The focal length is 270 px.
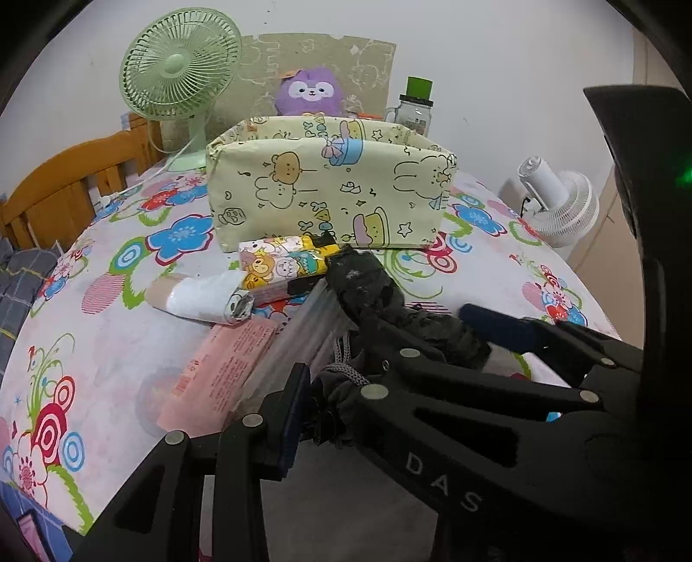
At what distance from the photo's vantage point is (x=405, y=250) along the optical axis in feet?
0.811

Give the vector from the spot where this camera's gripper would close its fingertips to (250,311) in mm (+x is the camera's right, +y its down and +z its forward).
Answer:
(-63, -29, 31)

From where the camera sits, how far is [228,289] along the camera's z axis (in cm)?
14.9

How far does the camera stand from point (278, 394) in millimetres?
92

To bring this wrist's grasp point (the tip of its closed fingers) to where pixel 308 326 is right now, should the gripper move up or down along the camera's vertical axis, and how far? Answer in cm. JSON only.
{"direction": "up", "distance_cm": 2.0}

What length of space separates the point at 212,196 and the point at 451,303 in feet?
0.672

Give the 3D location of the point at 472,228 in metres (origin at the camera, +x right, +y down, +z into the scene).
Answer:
(0.154, -0.092, 0.300)

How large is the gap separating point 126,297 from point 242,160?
152mm

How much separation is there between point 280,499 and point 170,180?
0.482 meters

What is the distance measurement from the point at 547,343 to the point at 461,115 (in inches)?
28.38

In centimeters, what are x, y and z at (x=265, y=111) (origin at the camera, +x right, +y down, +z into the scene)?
(-19.5, -44.8, 48.2)

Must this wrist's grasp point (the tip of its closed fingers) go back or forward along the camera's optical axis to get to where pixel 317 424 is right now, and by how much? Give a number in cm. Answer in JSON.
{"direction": "back", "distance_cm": 3.4}

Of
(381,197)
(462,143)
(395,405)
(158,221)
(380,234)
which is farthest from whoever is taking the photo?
(462,143)

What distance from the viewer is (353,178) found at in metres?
0.181

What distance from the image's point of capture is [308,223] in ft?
0.670

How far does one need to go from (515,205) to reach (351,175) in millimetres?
893

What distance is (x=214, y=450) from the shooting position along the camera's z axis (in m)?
0.065

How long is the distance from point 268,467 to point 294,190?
174mm

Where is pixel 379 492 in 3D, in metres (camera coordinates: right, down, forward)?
(0.015, 0.094, 0.106)

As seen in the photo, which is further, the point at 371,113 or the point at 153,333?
the point at 371,113

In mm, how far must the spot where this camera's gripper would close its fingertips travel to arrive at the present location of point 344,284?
51

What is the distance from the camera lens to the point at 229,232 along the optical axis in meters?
0.200

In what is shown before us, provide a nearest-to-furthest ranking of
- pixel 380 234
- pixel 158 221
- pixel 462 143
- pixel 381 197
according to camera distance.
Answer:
pixel 381 197
pixel 380 234
pixel 158 221
pixel 462 143

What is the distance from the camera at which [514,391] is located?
61 millimetres

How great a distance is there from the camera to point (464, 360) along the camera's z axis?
12.7 cm

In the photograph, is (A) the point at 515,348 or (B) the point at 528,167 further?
(B) the point at 528,167

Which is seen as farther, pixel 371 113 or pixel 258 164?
pixel 371 113
